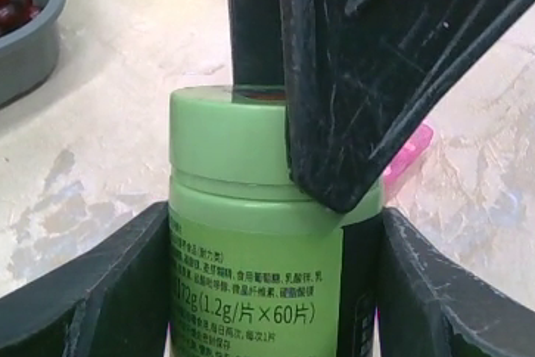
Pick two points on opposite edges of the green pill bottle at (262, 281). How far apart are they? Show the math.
Actual size ~ 4.4 cm
Edge pixels: (171, 281), (375, 281)
Size in pixels = 375 - 171 = 204 px
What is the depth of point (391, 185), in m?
0.38
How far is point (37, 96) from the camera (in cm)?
41.0
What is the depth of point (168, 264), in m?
0.13
